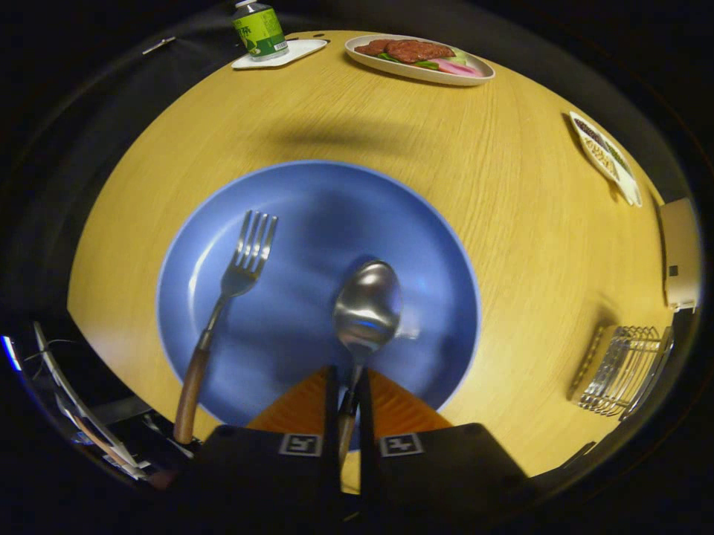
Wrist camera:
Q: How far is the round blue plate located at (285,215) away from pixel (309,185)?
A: Estimated: 2.9 cm.
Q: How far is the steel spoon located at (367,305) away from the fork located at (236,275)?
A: Estimated: 9.2 cm.
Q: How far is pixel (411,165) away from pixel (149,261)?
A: Estimated: 25.0 cm.
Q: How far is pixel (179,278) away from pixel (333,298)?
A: Estimated: 12.1 cm.
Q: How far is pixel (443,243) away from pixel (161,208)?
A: Estimated: 24.9 cm.
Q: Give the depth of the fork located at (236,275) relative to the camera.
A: Somewhere near 15.4 cm.
